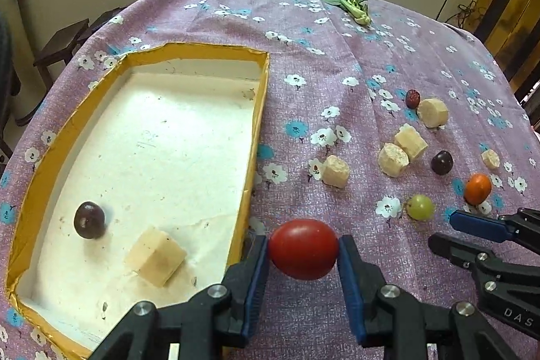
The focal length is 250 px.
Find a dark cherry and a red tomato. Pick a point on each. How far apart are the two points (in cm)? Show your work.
Dark cherry: at (88, 220), depth ≈ 13.8 cm
Red tomato: at (302, 247), depth ≈ 10.7 cm
Gap across the image ≈ 15.9 cm
Depth gap = 13.8 − 10.7 = 3.1 cm
Distance = √(gap across the image² + depth gap²) = √(15.9² + 3.1²) = 16.2 cm
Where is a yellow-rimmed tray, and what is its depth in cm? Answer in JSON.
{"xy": [160, 145], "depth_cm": 20.9}
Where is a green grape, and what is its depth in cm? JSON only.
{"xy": [420, 206], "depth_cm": 21.1}
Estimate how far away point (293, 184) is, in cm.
21.3
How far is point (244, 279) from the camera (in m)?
0.086
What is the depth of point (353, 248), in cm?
10.7
